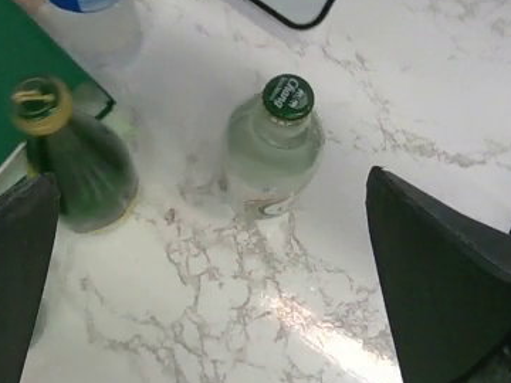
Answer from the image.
### Which sideways direction, as seen in the image, moves the gripper toward the dark green bottle cap located at (288,98)?
Right.

### Which direction, right or left, takes the gripper farther from the green-capped bottle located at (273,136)?
Left.

